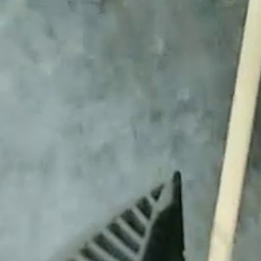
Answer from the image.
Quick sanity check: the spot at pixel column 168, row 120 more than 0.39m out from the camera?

No.

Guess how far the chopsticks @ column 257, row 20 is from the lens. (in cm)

Depth: 14.7cm.

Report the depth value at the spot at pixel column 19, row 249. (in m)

0.174m from the camera.

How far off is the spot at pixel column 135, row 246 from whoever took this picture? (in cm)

Close to 10.6cm.

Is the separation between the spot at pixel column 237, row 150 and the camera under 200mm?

Yes.

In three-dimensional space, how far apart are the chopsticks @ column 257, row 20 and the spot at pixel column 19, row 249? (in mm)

It's about 89mm.

